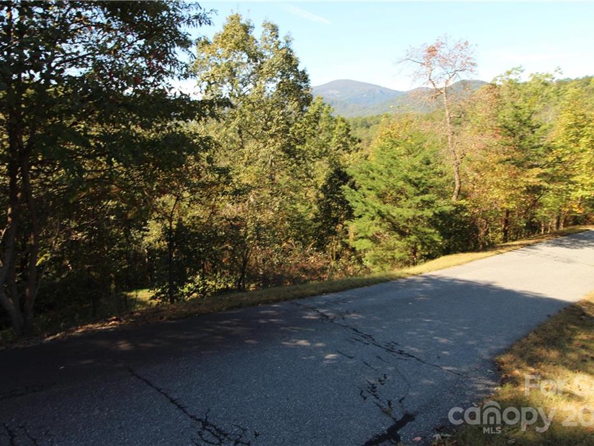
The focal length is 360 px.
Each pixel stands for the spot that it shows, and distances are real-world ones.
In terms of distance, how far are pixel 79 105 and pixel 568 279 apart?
43.8ft

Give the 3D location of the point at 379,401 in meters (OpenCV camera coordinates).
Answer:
(0.95, 2.07, 4.15)

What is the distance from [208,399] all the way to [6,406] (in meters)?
1.99

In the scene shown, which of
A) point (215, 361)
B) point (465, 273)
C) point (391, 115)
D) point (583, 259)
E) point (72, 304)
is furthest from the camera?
point (391, 115)

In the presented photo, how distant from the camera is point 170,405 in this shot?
3.80m

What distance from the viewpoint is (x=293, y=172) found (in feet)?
62.0

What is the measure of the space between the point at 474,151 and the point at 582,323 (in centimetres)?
1216

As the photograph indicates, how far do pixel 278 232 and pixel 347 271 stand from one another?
17.1 ft

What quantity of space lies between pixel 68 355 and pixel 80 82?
3.59 m

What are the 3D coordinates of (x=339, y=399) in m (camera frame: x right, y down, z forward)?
(0.49, 2.03, 4.11)

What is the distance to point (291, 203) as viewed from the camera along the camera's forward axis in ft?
54.3

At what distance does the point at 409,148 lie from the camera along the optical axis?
14.9 meters

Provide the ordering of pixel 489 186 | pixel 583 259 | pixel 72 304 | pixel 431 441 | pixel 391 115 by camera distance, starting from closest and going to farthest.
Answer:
pixel 431 441 → pixel 72 304 → pixel 583 259 → pixel 489 186 → pixel 391 115

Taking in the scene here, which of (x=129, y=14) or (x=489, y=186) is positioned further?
(x=489, y=186)

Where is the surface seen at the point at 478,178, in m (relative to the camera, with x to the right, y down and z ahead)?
(9.06, -2.25, 17.96)

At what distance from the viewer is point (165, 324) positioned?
602 cm

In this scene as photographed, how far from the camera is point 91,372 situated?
4.33 m

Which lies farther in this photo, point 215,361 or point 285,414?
point 215,361

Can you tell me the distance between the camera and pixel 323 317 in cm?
676

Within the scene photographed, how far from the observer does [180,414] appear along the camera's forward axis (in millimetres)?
3661

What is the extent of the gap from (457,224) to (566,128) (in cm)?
1246

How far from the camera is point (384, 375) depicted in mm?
4752
